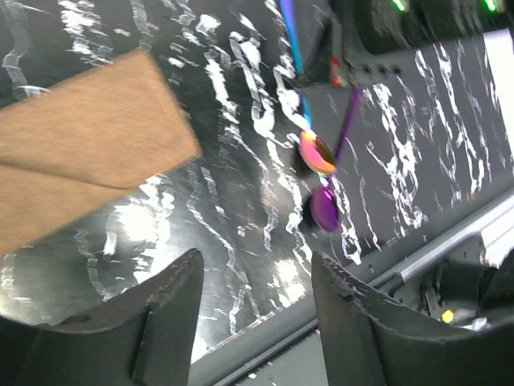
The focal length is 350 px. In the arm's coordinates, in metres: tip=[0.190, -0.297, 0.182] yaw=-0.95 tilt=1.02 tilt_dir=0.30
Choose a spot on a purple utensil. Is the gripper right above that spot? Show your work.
Purple utensil: at (324, 209)
Spot straight below the gripper: (169, 249)
Gap right in the image: about 0.160 m
Gap up in the image: about 0.043 m
Image right, in the arm's axes = (cos(yaw), sin(yaw)) = (cos(-0.95), sin(-0.95)) = (0.582, -0.813)
Image up, in the arm's axes = (-sin(yaw), cos(yaw)) = (0.813, 0.582)
Move = gap right * image right + gap up * image up = 0.160 * (0.582, -0.813) + 0.043 * (0.813, 0.582) = (0.128, -0.105) m
Target = tip + move = (0.190, -0.297) + (0.128, -0.105) = (0.318, -0.402) m
Distance to move = sqrt(0.128^2 + (-0.105)^2) = 0.166 m
Lined up (within 0.02 m)? 0.166 >= 0.02, so no
